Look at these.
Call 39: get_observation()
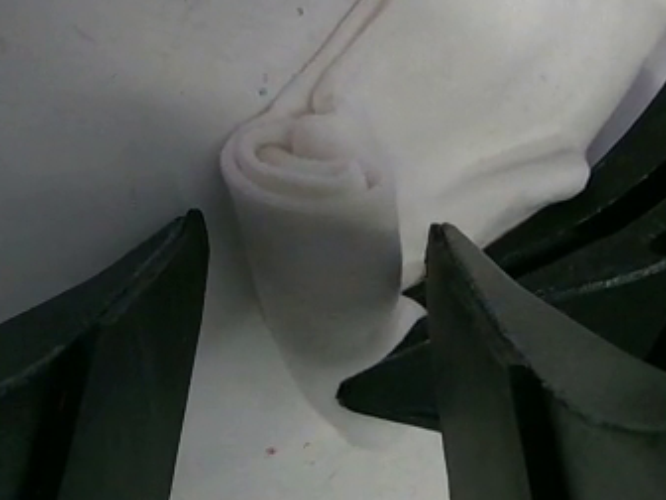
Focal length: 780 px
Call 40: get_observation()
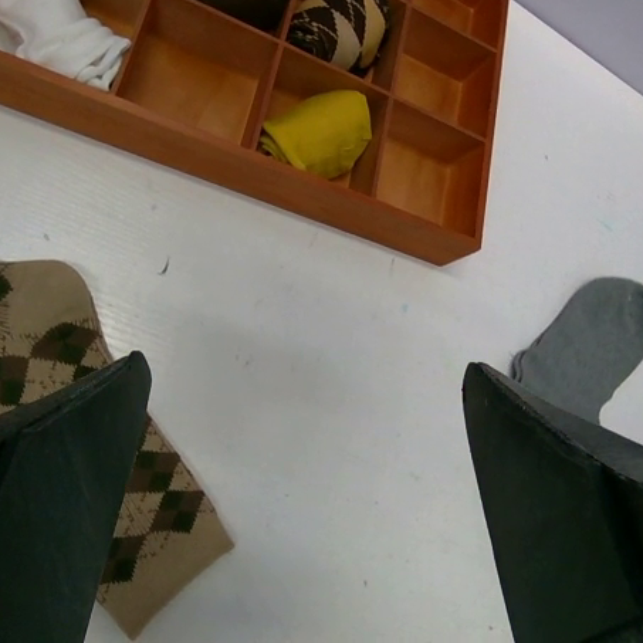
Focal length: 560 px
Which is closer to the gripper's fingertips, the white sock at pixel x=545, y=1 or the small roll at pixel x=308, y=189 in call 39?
The small roll.
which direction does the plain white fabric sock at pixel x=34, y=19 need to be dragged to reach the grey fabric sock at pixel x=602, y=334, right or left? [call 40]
Right.
